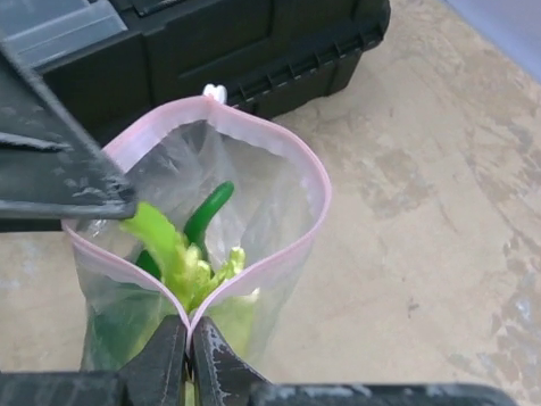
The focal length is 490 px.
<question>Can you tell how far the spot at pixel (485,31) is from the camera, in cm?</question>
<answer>70.2</answer>
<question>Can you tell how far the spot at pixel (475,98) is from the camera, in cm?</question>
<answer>64.6</answer>
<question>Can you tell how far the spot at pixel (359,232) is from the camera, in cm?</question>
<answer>54.0</answer>
